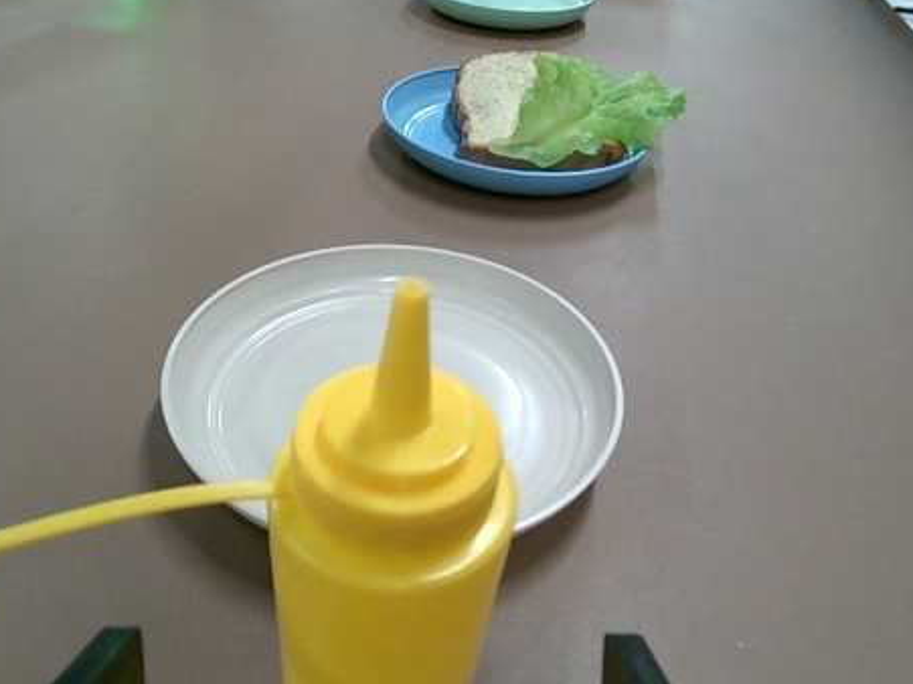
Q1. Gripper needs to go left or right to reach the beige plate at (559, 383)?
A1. The answer is right.

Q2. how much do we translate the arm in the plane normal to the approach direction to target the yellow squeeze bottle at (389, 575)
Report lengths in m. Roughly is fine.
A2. Translate 0.00 metres right and 0.03 metres up.

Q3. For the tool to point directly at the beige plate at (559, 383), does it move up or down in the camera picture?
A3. Up, in its own frame.

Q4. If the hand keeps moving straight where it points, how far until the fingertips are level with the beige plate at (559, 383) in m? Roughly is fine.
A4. The beige plate at (559, 383): 0.20 metres.

